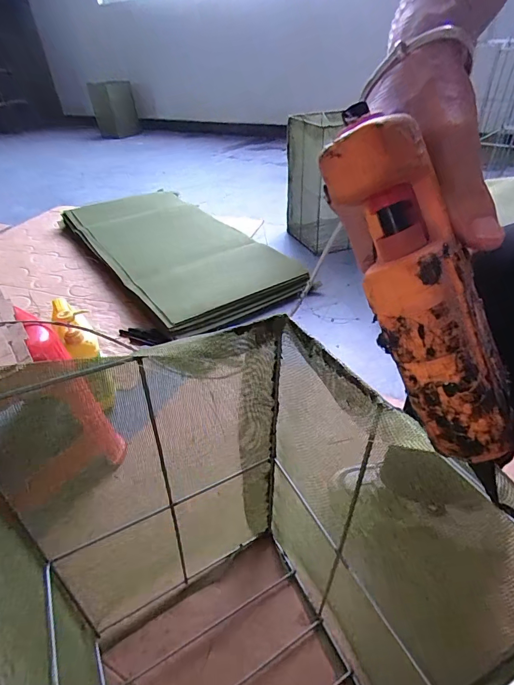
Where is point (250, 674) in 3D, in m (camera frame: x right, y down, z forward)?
(-0.008, 0.400, 0.468)

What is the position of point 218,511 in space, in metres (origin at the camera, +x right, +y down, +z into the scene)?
(-0.059, 0.259, 0.595)

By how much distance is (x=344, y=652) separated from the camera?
1.561ft

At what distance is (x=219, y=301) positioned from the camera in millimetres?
1042

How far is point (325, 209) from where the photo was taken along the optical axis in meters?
1.455

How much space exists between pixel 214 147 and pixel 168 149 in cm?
31.3

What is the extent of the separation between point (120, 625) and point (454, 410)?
0.554 metres

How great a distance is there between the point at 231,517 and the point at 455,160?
0.563m

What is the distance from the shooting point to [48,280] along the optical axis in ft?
4.307

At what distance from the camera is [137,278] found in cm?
116.4

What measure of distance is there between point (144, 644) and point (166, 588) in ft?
0.215

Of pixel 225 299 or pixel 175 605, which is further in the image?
pixel 225 299

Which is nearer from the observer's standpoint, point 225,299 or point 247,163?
point 225,299

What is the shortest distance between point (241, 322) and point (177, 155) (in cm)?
193.2

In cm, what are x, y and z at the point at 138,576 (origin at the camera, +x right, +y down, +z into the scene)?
(-16.5, 32.6, 54.2)

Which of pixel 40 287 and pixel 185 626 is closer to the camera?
pixel 185 626

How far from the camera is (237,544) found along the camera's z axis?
23.04 inches

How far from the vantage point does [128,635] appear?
20.11 inches

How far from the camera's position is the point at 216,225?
1.461m

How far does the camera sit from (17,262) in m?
1.413

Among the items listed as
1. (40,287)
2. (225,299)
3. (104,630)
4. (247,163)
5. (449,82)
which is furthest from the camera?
(247,163)

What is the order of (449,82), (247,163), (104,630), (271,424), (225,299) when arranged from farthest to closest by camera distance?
(247,163), (225,299), (104,630), (271,424), (449,82)

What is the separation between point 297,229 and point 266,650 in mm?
1371
